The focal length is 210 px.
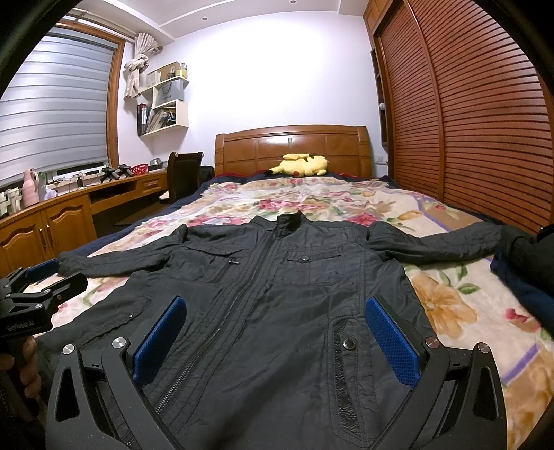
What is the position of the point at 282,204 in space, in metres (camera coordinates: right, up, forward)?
(0.023, 0.136, 0.961)

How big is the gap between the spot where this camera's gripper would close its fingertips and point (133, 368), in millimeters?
91

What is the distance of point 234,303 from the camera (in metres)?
0.292

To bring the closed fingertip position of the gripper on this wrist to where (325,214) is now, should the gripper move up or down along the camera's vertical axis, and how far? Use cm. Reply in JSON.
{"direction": "up", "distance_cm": 10.8}

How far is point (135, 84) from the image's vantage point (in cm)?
128.6

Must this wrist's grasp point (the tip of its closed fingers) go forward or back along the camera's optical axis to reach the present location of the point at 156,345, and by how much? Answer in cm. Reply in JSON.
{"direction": "back", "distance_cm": 5.4}

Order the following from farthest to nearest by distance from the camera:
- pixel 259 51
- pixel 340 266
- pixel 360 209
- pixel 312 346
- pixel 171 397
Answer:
pixel 259 51 > pixel 360 209 > pixel 340 266 > pixel 312 346 > pixel 171 397

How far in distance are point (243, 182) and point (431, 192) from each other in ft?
4.095

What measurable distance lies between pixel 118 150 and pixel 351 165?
1.984 meters

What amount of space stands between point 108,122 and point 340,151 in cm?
197.0

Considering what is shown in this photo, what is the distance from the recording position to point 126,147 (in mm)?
1544

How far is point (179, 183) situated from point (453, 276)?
1.458 metres

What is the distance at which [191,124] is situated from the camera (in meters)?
1.789

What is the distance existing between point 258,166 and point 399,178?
1.083 m

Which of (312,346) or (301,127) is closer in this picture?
(312,346)

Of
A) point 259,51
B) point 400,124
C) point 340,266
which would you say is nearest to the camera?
point 340,266

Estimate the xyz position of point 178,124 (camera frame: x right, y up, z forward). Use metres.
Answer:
(-0.876, 0.991, 1.643)

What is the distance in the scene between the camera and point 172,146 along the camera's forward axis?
188.1 cm

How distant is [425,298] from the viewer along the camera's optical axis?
263 mm

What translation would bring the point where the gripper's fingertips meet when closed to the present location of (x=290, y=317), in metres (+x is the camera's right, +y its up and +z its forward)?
(0.015, -0.063, 0.126)

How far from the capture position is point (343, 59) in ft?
4.539

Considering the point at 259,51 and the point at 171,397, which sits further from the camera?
the point at 259,51

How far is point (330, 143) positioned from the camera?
161.1cm

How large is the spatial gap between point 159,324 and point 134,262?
467 mm

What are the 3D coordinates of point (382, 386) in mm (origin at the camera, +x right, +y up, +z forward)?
(91, -131, 141)

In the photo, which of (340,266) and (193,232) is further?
(193,232)

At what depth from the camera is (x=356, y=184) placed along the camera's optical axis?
4.423 feet
